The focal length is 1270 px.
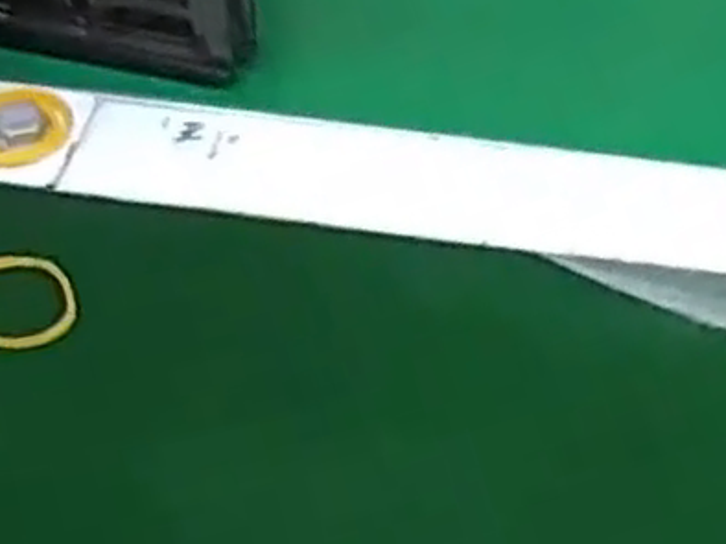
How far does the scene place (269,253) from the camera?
353 millimetres

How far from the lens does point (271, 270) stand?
13.77 inches

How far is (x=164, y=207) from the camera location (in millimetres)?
366

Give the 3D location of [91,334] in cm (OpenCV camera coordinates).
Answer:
(-7.0, 1.6, 33.6)

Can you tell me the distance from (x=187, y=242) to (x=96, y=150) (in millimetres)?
45

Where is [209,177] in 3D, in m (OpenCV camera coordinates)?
(-0.045, -0.028, 0.372)

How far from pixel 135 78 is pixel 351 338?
12.6cm

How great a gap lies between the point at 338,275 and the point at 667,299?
90 mm

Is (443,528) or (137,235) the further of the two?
(137,235)

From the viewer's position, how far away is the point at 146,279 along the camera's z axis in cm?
34.7

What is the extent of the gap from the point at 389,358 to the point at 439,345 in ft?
0.045

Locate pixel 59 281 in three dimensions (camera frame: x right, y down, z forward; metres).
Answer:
(-0.080, 0.002, 0.344)

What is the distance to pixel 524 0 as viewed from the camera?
49.4 cm

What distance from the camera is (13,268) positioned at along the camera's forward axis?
346mm

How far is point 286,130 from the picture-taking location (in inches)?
15.29

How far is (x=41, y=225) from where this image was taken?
358mm

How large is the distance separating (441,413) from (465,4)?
216 millimetres

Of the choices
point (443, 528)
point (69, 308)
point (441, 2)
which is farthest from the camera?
point (441, 2)

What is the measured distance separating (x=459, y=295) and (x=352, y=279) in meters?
0.029

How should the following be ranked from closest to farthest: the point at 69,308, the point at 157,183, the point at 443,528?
the point at 443,528
the point at 69,308
the point at 157,183

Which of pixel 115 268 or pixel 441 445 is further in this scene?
pixel 115 268

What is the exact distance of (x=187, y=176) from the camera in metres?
0.373

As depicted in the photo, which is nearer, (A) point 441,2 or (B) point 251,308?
(B) point 251,308
